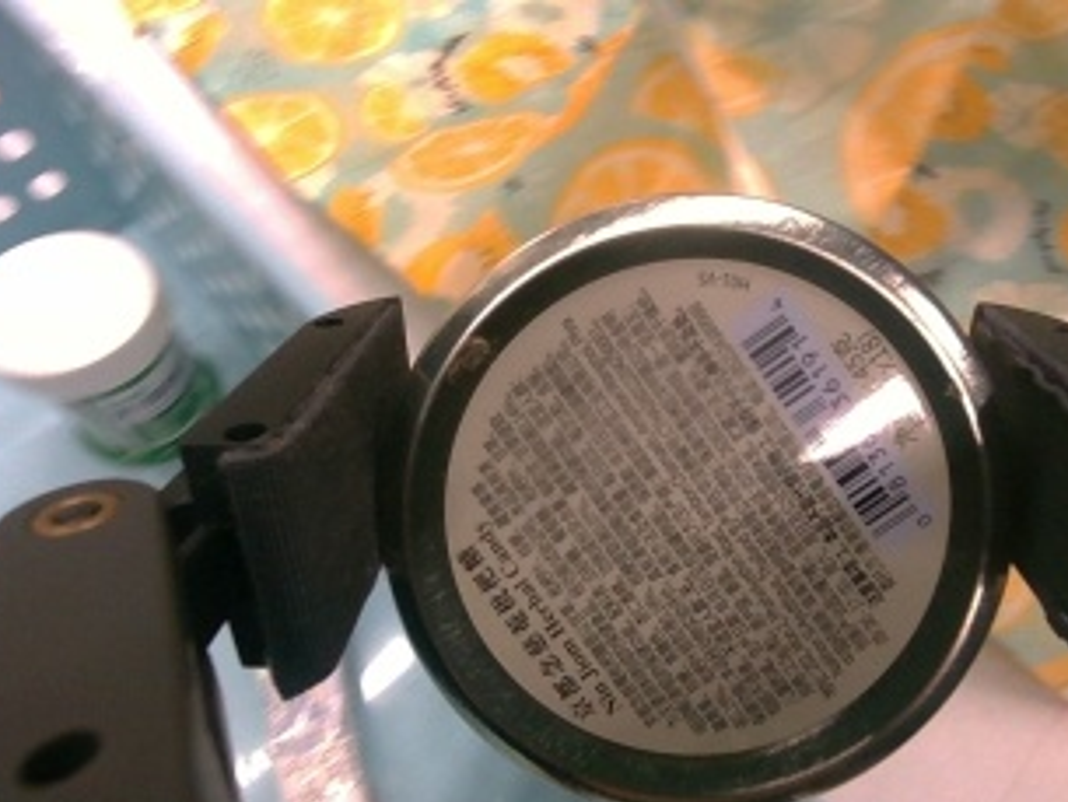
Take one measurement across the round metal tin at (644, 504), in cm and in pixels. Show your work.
Physical size ~ 5.7 cm
Endpoints: (404, 504), (989, 504)
Apparent size = 989 - 404 = 585 px
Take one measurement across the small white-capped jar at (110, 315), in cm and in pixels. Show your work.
Physical size ~ 3.9 cm
Endpoints: (50, 398), (149, 262)
Apparent size = sqrt((149 - 50)**2 + (398 - 262)**2) = 168 px
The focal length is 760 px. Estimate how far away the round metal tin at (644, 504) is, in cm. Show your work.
Depth = focal length * physical size / apparent size = 760 * 5.7 / 585 = 7.4 cm
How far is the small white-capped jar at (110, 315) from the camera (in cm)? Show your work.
Depth = focal length * physical size / apparent size = 760 * 3.9 / 168 = 17.6 cm
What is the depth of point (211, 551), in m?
0.064
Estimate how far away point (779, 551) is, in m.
0.074
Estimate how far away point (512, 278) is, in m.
0.073
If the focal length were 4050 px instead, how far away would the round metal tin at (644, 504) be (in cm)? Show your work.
Depth = focal length * physical size / apparent size = 4050 * 5.7 / 585 = 39.5 cm
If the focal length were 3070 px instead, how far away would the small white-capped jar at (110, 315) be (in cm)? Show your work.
Depth = focal length * physical size / apparent size = 3070 * 3.9 / 168 = 71.3 cm
